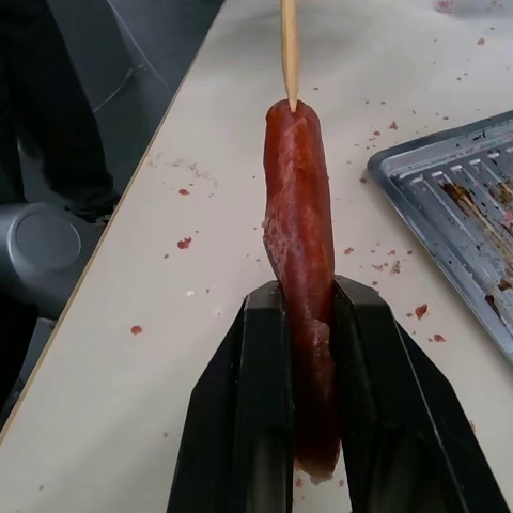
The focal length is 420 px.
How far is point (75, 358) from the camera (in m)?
0.176
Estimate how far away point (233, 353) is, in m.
0.072
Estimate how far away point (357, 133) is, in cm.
25.7
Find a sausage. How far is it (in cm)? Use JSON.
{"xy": [298, 234], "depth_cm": 8.9}
